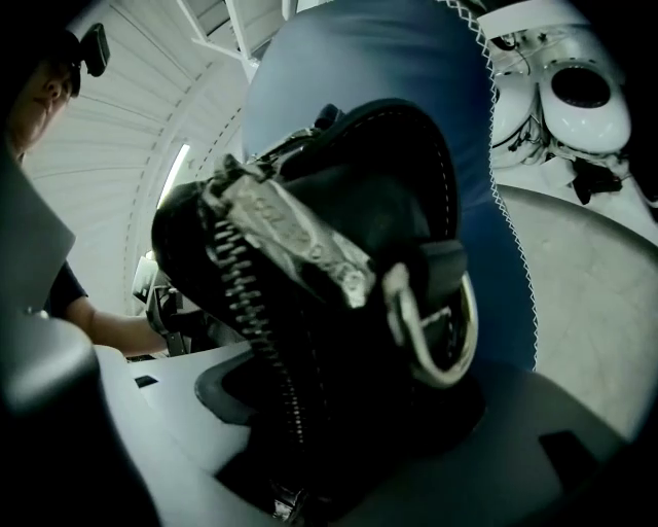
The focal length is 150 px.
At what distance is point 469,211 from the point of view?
16.8cm

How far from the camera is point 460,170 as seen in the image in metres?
0.14

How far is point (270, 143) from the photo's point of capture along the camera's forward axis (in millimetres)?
234

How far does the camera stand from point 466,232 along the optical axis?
0.570ft

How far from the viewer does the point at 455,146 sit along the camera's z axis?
126mm

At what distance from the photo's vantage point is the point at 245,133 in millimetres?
245
